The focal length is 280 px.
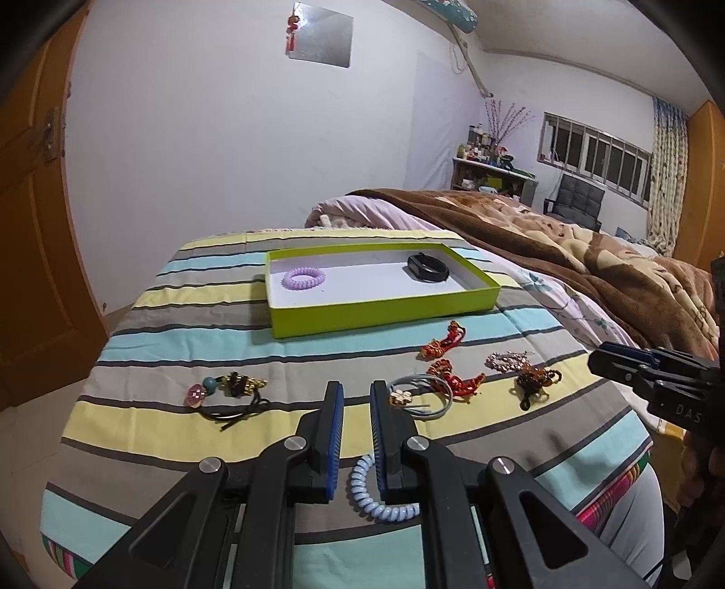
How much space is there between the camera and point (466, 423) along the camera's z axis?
0.199m

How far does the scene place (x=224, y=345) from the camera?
250mm

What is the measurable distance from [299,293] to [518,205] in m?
1.733

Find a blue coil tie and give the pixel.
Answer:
[379, 494]

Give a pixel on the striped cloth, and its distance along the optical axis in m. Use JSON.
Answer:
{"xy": [181, 335], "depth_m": 0.251}

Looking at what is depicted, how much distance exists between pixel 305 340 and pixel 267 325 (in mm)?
48

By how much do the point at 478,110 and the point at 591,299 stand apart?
2.648 m

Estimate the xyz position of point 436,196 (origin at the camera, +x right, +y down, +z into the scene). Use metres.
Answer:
(0.289, -0.452, 0.956)

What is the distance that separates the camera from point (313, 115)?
118.8 cm

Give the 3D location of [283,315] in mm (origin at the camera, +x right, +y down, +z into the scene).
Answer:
(-70, -1, 252)

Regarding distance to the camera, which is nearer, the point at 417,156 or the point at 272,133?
the point at 272,133

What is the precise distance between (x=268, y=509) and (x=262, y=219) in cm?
148.1

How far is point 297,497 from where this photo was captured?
63mm

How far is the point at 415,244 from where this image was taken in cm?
42.9

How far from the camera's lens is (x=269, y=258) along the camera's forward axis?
1.166ft

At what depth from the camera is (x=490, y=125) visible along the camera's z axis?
2076mm

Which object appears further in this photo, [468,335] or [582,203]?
[582,203]

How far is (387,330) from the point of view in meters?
0.292

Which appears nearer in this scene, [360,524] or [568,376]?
[360,524]
